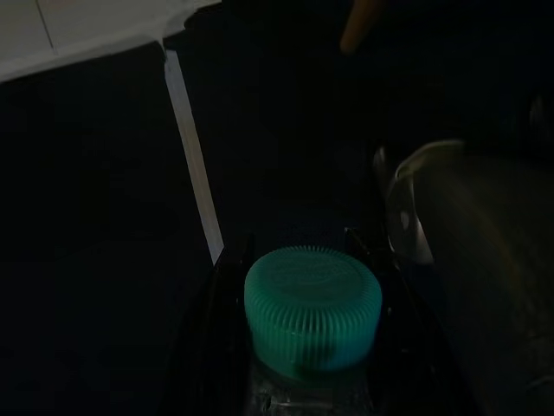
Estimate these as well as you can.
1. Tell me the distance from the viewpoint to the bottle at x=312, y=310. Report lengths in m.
Roughly 0.064 m.
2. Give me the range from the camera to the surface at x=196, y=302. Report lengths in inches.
Roughly 3.0 in.
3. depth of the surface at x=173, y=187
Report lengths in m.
Roughly 0.632 m.
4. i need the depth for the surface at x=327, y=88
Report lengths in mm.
Roughly 568 mm.
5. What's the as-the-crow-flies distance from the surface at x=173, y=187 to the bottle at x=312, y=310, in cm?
Roughly 60.4 cm.
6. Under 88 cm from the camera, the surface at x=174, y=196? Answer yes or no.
Yes.
